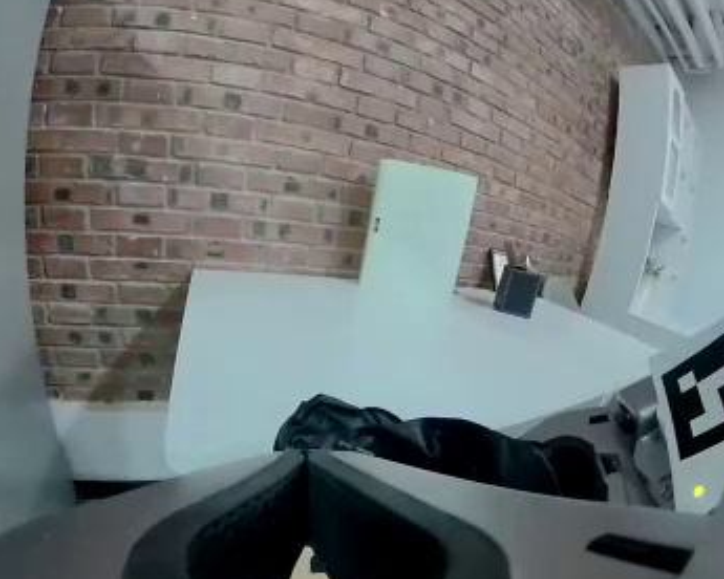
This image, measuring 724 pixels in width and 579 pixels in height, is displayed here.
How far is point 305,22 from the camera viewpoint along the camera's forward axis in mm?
645

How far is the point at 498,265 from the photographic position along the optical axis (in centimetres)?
116.1

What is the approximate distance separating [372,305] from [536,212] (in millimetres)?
945

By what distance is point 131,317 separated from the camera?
643mm

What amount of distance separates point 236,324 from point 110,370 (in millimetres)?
524

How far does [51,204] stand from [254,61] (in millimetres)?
571

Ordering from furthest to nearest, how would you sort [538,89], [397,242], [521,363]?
[538,89] > [397,242] > [521,363]

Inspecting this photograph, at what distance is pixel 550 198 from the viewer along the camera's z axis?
127.0 cm

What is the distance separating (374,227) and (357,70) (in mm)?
419

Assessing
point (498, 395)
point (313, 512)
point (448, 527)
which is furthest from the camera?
point (498, 395)

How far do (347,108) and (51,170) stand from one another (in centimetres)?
72.3

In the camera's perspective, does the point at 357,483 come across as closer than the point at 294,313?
Yes

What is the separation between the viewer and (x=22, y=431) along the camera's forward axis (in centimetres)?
37.8

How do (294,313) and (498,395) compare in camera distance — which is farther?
(294,313)

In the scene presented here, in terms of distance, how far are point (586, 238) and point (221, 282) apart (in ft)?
5.644

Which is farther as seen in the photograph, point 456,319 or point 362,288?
point 362,288

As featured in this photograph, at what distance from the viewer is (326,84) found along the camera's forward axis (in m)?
0.720

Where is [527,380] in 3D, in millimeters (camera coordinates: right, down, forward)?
(258, 136, 467)

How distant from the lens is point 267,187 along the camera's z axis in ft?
2.386

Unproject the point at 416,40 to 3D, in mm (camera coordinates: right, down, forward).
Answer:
(181, -705, 796)

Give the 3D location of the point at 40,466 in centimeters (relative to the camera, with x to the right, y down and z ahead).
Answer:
(-71.5, 41.1, 43.3)

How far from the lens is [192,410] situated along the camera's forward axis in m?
0.240

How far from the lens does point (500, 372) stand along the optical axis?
47.6 centimetres
